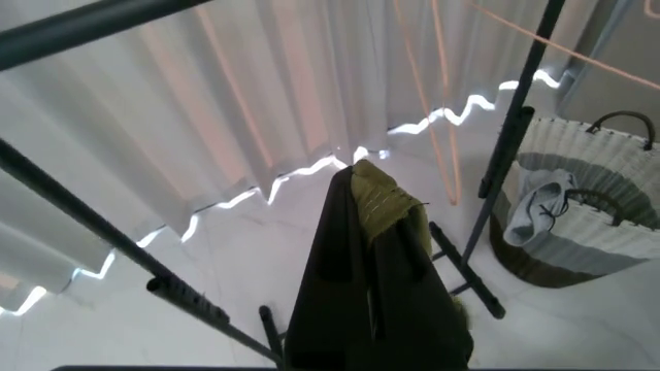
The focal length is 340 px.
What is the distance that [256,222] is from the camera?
4.791 feet

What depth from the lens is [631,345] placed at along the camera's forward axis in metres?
1.01

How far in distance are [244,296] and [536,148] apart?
114.5cm

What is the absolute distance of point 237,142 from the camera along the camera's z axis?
1.24 metres

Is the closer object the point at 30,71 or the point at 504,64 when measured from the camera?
the point at 30,71

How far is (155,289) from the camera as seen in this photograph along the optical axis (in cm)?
53.6

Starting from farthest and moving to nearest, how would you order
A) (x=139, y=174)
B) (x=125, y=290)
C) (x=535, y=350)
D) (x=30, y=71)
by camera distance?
(x=125, y=290) → (x=139, y=174) → (x=535, y=350) → (x=30, y=71)

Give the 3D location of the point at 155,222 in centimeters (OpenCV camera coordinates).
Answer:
(-75.0, 15.1, 143.0)

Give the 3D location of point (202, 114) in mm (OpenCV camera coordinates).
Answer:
(-441, -249, 1157)

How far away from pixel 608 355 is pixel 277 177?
4.351ft

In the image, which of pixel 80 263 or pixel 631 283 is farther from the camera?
pixel 80 263

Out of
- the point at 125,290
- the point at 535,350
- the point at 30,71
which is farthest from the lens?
the point at 125,290

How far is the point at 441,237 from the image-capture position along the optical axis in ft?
4.17

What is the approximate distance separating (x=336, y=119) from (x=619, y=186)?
3.122 ft

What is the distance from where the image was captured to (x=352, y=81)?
4.211ft

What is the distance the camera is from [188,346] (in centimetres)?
118.7

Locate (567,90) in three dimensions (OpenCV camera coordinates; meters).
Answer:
(1.131, -0.463, 1.597)

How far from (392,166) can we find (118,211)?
1155mm

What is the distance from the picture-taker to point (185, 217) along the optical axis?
1.46m

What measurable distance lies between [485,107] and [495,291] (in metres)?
0.93

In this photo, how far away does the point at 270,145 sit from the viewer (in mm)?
1413

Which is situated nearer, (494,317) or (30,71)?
(30,71)

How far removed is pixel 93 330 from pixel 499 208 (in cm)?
154.3
